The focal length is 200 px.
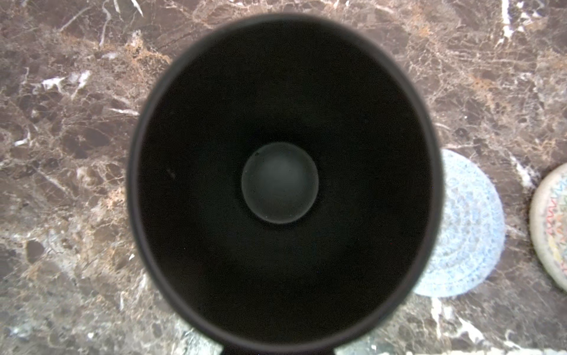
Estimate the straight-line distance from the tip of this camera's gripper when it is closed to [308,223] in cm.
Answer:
4.9

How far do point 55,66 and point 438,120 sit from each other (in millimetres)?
345

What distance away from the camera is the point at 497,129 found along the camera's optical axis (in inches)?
6.60

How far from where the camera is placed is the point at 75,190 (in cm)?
16.7

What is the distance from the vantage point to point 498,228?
0.153m

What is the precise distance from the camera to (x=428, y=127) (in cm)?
5.5

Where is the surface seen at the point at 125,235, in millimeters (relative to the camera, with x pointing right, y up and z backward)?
(-123, -44, -162)

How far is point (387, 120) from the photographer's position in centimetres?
6.7

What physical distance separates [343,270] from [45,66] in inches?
11.42

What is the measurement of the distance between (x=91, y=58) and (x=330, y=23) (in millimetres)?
231

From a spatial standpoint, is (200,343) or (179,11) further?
(179,11)

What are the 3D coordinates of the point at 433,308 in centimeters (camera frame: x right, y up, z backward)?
(12.2, -9.4, -15.2)

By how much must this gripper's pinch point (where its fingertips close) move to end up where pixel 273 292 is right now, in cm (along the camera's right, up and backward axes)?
(0.0, 0.6, 1.1)

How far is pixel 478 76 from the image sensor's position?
0.173 meters

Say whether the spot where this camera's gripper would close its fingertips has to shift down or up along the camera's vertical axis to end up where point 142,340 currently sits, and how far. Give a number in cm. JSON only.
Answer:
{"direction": "down", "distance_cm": 6.6}

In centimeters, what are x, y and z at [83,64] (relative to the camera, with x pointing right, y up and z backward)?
(-17.6, 9.6, -18.1)

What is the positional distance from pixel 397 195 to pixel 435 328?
0.501ft

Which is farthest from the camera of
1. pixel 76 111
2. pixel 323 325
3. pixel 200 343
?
pixel 76 111

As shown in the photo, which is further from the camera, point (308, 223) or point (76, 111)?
point (76, 111)

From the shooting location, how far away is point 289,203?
0.148m

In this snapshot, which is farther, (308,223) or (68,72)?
(68,72)

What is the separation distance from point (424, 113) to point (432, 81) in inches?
6.50

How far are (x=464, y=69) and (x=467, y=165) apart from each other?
0.269 ft

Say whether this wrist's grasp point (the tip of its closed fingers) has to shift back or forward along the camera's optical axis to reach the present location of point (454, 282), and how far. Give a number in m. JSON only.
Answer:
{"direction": "forward", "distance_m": 0.055}

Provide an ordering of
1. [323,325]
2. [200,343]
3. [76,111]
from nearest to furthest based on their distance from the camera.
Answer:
[323,325] < [200,343] < [76,111]

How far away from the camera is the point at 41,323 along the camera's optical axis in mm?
155

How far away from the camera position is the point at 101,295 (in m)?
0.157
